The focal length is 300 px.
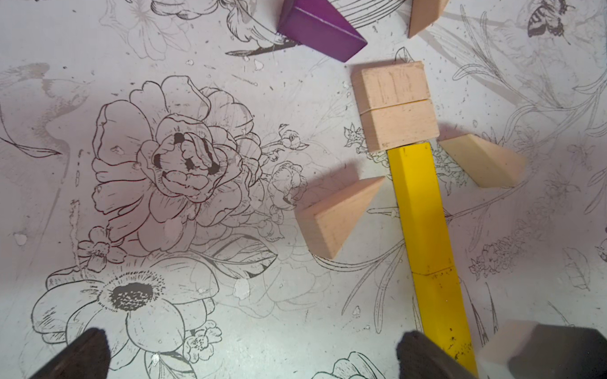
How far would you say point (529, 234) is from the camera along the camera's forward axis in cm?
31.6

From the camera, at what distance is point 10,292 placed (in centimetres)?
13.6

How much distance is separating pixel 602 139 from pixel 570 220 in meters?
0.106

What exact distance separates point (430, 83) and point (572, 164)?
18.8 cm

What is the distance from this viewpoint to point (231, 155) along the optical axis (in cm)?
19.4

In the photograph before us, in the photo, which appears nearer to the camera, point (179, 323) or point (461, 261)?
point (179, 323)

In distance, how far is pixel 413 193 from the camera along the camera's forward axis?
0.801 ft

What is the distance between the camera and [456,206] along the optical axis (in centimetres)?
28.1

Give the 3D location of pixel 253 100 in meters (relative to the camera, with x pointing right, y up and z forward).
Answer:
(-0.036, 0.059, 0.205)

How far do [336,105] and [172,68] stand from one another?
122mm

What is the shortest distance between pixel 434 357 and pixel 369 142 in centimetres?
17.1

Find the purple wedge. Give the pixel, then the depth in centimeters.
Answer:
(319,21), 19.8 centimeters

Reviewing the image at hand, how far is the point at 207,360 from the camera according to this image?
0.179 metres

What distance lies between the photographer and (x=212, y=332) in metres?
0.181

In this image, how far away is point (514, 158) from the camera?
26.9 centimetres

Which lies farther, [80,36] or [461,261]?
[461,261]

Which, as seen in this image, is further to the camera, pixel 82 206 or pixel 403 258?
pixel 403 258

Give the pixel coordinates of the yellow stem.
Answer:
(427, 230)

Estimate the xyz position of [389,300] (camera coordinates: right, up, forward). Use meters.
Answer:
(0.062, -0.078, 0.243)
